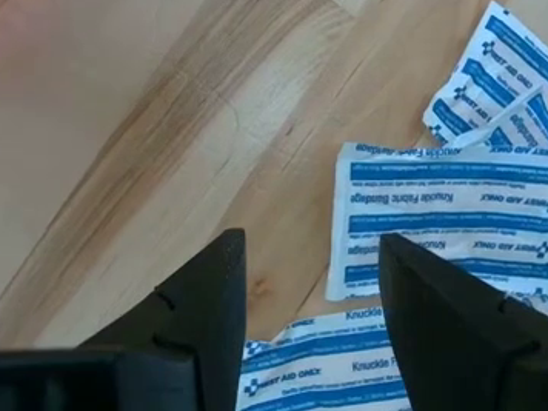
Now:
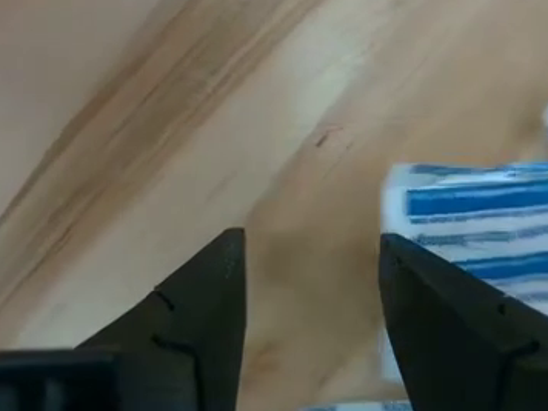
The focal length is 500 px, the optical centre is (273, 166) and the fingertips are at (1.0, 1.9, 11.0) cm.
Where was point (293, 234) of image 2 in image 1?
[276, 194]
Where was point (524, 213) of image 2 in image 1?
[424, 183]
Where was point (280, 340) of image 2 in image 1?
[271, 272]
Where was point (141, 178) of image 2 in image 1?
[169, 163]
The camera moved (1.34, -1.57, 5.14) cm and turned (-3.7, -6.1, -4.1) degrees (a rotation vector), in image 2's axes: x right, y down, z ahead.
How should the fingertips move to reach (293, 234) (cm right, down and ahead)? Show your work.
Same point in image 1: (276, 194)
Lens distortion: small
With the camera's turn undone = (276, 194) rotated by (3.7, 6.1, 4.1) degrees = (329, 164)
Parallax in y = 164 − 234 = -70 px
Pixels from centre = 164 − 166 = -2 px
Depth = (focal length × move down − pixels from centre × move ahead) ÷ parallax = (500 × (-1.57) − (-2) × 5.14) ÷ (-70) = (-785 − (-10.28)) ÷ (-70) = -774.72 ÷ (-70) = 11.1 cm
Right of the camera = (x − centre x) × depth ÷ focal length = (293 − 273) × 11.1 ÷ 500 = 0.4 cm
Down from the camera = (y − centre y) × depth ÷ focal length = (234 − 166) × 11.1 ÷ 500 = 1.5 cm
From the fingertips = (right, down, depth) − fingertips = (0.4, 1.5, 11.1) − (1.0, 1.9, 11.0) = (-0.6, -0.4, 0.1) cm
Would the fingertips close on that exact spot? yes
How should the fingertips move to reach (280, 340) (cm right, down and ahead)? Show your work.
Same point in image 1: (271, 272)
Lens distortion: small
With the camera's turn undone = (271, 272) rotated by (3.7, 6.1, 4.1) degrees = (318, 241)
Parallax in y = 241 − 340 = -99 px
Pixels from centre = 241 − 166 = 75 px
Depth = (focal length × move down − pixels from centre × move ahead) ÷ parallax = (500 × (-1.57) − 75 × 5.14) ÷ (-99) = (-785 − 385.5) ÷ (-99) = -1170.5 ÷ (-99) = 11.8 cm
Right of the camera = (x − centre x) × depth ÷ focal length = (280 − 273) × 11.8 ÷ 500 = 0.2 cm
Down from the camera = (y − centre y) × depth ÷ focal length = (340 − 166) × 11.8 ÷ 500 = 4.1 cm
From the fingertips = (right, down, depth) − fingertips = (0.2, 4.1, 11.8) − (1.0, 1.9, 11.0) = (-0.8, 2.2, 0.8) cm
Would the fingertips close on that exact spot? no
